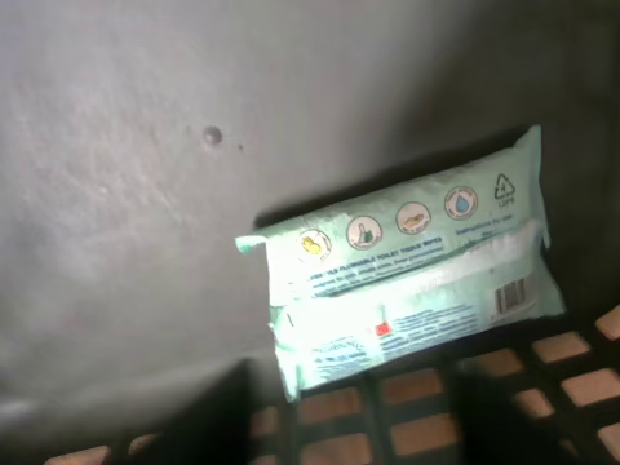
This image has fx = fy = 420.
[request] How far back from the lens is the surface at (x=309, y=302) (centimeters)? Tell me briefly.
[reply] It's 15.9 centimetres away.
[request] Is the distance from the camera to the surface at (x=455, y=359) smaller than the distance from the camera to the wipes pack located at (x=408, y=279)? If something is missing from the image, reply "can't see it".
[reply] No
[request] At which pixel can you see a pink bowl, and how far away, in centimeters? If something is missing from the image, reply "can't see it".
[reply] can't see it
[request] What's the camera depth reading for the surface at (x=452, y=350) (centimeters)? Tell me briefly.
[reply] The surface at (x=452, y=350) sits about 17.9 centimetres away.
